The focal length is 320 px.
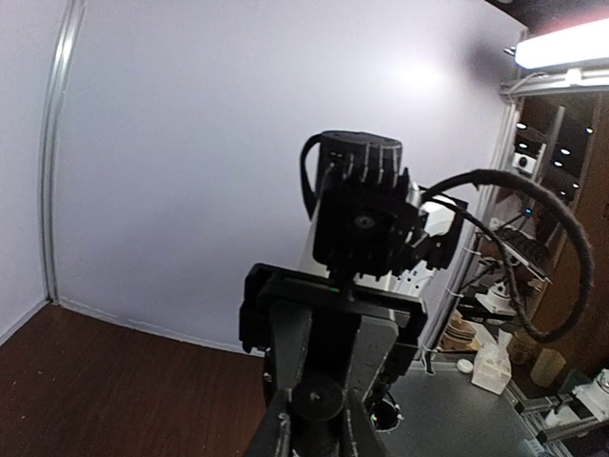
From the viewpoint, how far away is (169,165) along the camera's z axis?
0.60 meters

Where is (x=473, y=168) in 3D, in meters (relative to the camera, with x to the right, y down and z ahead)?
(0.364, -0.159, 0.655)

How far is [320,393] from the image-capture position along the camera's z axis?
0.267ft

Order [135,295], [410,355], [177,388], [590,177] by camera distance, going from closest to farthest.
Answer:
[410,355], [177,388], [135,295], [590,177]

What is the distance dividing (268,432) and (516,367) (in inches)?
114.81

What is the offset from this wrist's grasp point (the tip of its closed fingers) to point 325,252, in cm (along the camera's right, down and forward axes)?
(0.4, -4.7, 4.0)

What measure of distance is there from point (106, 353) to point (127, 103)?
0.53 metres

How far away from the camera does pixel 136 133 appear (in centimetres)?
57.7

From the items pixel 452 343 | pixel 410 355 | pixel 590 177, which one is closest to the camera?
pixel 410 355

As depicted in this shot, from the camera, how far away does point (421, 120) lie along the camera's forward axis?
2.023ft

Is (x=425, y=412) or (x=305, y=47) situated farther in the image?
(x=425, y=412)

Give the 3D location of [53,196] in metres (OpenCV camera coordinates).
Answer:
(-0.622, -0.100, 0.590)

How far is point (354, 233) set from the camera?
122 millimetres

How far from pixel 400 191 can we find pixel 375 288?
3.33 inches

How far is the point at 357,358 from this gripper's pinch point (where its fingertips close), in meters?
0.04

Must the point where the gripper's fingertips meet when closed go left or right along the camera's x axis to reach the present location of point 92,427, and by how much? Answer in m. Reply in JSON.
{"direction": "left", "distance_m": 0.359}

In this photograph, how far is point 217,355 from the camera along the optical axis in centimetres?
65.6

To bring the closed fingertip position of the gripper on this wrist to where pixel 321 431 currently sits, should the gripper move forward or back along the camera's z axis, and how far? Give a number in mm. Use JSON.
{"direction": "back", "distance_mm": 18}

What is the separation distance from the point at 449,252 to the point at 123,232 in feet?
2.17

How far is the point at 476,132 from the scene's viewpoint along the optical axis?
631 millimetres

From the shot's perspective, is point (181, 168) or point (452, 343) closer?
point (181, 168)

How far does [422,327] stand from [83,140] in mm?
748

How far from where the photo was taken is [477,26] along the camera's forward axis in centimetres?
55.7

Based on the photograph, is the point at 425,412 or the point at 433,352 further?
the point at 433,352

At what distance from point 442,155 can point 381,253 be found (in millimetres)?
602

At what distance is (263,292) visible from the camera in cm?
15.4

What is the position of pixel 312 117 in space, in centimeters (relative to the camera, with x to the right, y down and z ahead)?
(-0.1, -23.7, 60.0)
